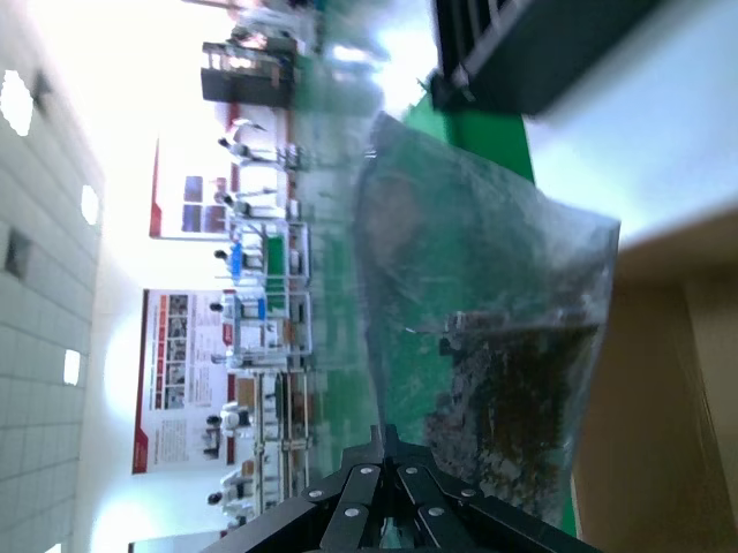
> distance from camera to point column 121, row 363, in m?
7.007 m
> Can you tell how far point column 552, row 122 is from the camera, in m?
0.612 m
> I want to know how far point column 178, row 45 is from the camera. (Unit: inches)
298.9 in
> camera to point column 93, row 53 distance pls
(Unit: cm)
700.8 cm
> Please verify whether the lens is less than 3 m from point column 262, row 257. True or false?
false
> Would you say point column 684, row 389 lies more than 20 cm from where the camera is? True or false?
true
